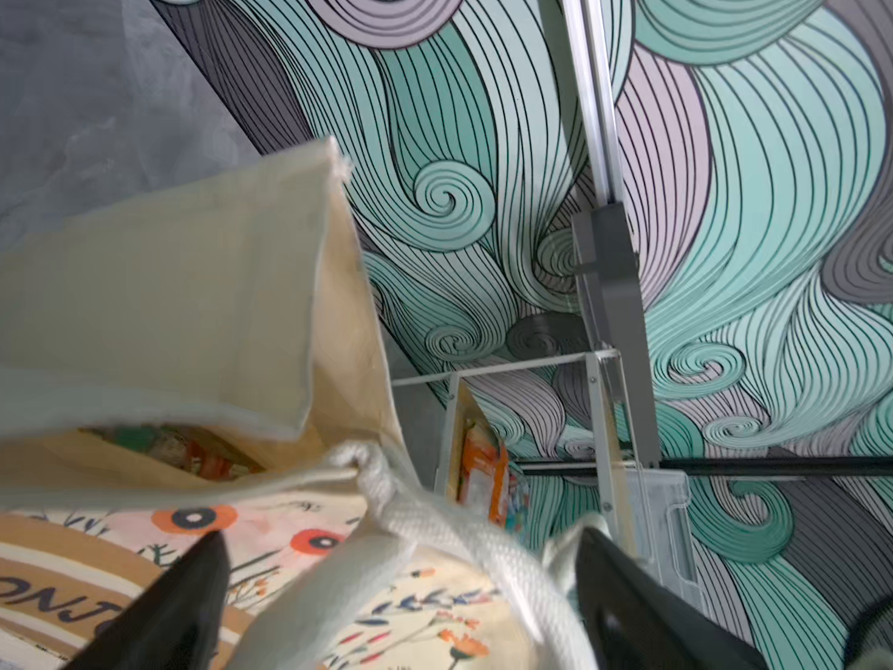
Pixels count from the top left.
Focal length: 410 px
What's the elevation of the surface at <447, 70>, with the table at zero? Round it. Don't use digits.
ten inches

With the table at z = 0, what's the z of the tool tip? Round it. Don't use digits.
thirteen inches

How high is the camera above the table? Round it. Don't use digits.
fifteen inches

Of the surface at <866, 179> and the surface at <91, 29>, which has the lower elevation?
the surface at <91, 29>

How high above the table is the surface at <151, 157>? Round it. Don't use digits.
zero inches

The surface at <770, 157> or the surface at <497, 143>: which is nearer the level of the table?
the surface at <497, 143>

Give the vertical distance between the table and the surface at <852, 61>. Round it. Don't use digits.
twenty-three inches

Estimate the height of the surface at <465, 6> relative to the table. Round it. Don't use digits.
eleven inches

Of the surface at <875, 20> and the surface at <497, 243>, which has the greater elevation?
the surface at <875, 20>

